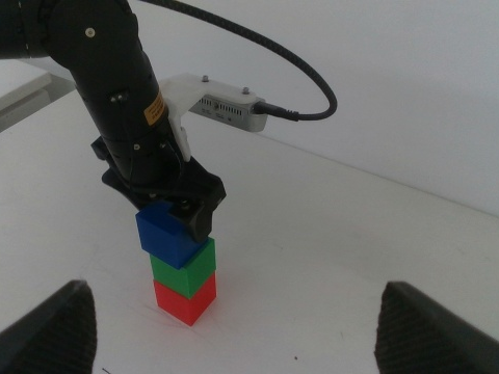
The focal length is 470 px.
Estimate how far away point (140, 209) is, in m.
0.448
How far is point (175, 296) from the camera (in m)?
0.514
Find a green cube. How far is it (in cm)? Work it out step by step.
Location: (184, 279)
Edges: (157, 281), (215, 264)
Apparent span = √((215 - 157)² + (281 - 264)²) = 60 px
Real span ≈ 6.6 cm
Depth = focal length · real span / apparent span = 470 · 6.6 / 60 = 51.7 cm
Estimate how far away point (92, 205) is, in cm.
68.1
